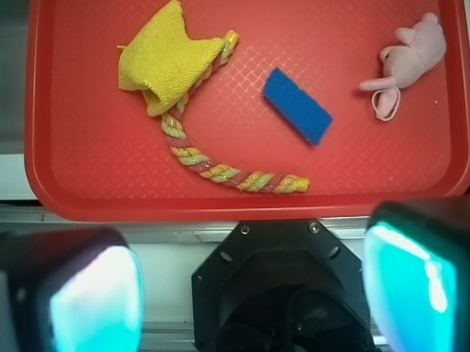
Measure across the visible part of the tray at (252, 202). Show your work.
True span ~ 39.9 cm
Edge pixels: (28, 63), (469, 63)
Apparent span = 469 - 28 = 441 px
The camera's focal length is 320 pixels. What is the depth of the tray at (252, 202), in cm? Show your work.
Distance = focal length * true span / apparent span = 320 * 39.9 / 441 = 29.0 cm
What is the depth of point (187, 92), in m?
0.277
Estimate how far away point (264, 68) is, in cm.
28.7
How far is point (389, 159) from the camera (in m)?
0.287
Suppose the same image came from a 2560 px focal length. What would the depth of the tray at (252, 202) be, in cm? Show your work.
Distance = focal length * true span / apparent span = 2560 * 39.9 / 441 = 231.6 cm
